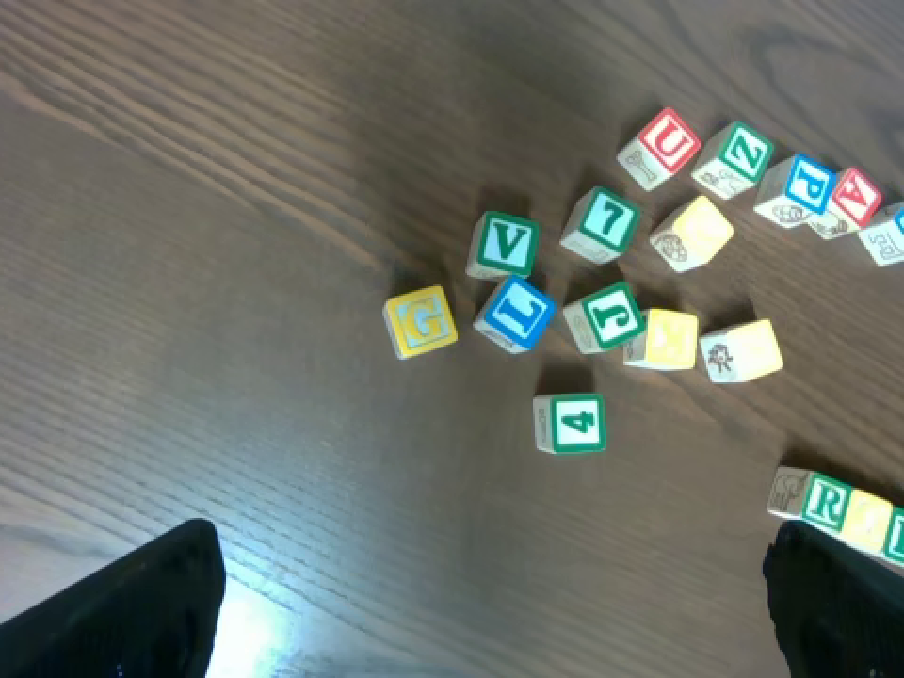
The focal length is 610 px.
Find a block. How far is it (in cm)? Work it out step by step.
Pixel: (694, 234)
Opposite edges: (666, 261), (718, 209)
Apparent size = sqrt((718 - 666)^2 + (261 - 209)^2) = 74 px
Real size: about 4.1 cm
Distance from the camera = focal length * real size / apparent size = 610 * 4.1 / 74 = 33.8 cm
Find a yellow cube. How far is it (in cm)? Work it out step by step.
Pixel: (660, 349)
Opposite edges: (658, 367), (664, 309)
Apparent size = sqrt((664 - 658)^2 + (367 - 309)^2) = 58 px
Real size: about 3.2 cm
Distance from the camera = focal length * real size / apparent size = 610 * 3.2 / 58 = 33.7 cm
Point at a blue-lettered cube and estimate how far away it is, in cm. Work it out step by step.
Pixel: (516, 313)
Opposite edges: (497, 344), (534, 287)
Apparent size = sqrt((534 - 497)^2 + (344 - 287)^2) = 68 px
Real size: about 3.6 cm
Distance from the camera = focal length * real size / apparent size = 610 * 3.6 / 68 = 32.3 cm
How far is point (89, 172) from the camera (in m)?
0.310
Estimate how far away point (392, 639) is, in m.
0.323
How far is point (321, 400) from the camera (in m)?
0.325
